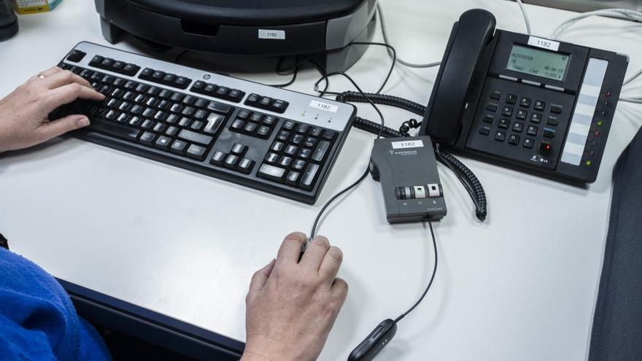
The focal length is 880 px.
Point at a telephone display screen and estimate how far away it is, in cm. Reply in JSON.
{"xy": [538, 62], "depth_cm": 116.6}
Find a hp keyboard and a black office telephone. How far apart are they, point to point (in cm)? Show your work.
Hp keyboard: pixel (209, 121), depth ≈ 116.8 cm
Black office telephone: pixel (524, 98), depth ≈ 115.4 cm
Gap in the image plane ≈ 41.7 cm
Depth gap = 116.8 - 115.4 = 1.4 cm
Straight-line distance = √(gap in the image plane² + depth gap²) = √(41.7² + 1.4²) = 41.7 cm
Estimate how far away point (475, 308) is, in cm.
101.7
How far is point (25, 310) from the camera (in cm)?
96.3
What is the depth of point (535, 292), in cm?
103.4
